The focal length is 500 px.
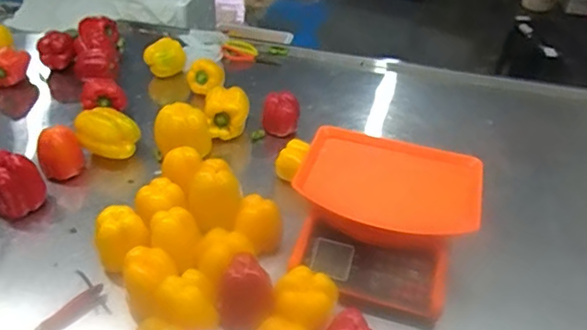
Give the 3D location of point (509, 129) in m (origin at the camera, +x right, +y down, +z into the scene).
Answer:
(0.474, -0.077, 1.106)

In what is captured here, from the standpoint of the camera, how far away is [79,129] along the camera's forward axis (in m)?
0.93

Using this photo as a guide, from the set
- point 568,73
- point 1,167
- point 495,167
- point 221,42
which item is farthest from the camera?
point 568,73

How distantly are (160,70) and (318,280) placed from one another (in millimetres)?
726

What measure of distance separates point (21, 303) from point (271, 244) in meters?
0.38

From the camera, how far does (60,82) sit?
1.20 meters

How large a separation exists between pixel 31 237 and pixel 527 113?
3.456 ft

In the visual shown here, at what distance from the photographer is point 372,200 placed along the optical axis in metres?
0.78

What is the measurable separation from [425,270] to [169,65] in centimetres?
79.1

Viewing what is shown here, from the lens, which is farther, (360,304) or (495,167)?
(495,167)

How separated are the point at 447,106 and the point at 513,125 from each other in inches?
5.86

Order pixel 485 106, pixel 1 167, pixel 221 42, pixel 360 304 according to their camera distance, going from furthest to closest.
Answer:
1. pixel 221 42
2. pixel 485 106
3. pixel 1 167
4. pixel 360 304

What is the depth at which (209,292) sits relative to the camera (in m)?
0.68

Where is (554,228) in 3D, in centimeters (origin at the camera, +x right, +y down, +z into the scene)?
(45.8, 11.1, 88.0)

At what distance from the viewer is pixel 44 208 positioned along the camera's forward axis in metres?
0.87

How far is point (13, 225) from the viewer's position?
0.85 meters

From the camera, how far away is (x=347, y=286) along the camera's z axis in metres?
0.74

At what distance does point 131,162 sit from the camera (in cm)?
97.0

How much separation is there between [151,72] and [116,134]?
0.31 meters

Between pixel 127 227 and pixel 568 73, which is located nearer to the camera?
pixel 127 227

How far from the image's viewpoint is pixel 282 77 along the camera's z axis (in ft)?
4.15

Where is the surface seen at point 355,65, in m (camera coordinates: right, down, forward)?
(0.156, -0.250, 1.263)
